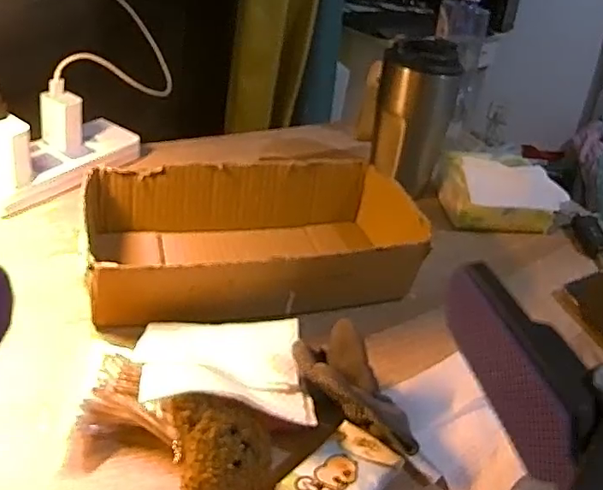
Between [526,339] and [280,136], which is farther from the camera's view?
[280,136]

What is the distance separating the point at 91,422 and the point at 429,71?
1.399ft

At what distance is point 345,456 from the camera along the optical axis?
0.29m

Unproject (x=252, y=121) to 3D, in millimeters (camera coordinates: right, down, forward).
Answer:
(-106, -270, 1125)

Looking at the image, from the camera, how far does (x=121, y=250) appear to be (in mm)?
426

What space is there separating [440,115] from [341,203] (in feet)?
0.46

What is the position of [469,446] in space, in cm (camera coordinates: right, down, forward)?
(11.3, 13.8, 32.2)

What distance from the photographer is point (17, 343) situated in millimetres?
329

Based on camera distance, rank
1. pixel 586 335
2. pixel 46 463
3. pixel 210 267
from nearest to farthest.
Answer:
pixel 46 463
pixel 210 267
pixel 586 335

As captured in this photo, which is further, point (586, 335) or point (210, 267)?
point (586, 335)

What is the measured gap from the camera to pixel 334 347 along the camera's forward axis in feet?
1.05

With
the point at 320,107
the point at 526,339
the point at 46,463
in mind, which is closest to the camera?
the point at 526,339

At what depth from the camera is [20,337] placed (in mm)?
335

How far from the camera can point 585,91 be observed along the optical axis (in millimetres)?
1934

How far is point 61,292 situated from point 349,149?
0.41 m

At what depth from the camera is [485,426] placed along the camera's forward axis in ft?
1.09

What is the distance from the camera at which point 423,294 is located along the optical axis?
460 millimetres

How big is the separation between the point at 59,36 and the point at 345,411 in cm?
80.8

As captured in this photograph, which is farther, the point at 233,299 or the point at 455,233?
the point at 455,233

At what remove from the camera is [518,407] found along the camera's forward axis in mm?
90

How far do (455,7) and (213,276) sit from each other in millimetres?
442

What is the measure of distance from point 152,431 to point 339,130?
52.7cm

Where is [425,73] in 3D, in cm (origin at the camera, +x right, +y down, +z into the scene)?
(12.6, -16.4, 48.9)
